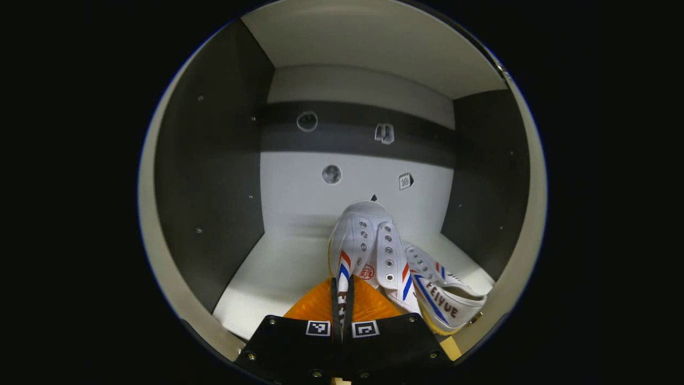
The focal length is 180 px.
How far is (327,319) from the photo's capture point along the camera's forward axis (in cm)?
7.5

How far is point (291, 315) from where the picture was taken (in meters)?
0.076

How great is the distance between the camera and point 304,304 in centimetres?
9.1

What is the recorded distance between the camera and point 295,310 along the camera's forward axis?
0.082 meters

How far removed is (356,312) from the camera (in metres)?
0.084

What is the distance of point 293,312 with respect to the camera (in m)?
0.079

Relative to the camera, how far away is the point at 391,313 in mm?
80

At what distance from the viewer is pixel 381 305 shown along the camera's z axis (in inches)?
3.58

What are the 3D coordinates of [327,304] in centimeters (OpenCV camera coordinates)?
(-1.0, 8.6, 9.3)

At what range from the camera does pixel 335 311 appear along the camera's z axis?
0.085 meters
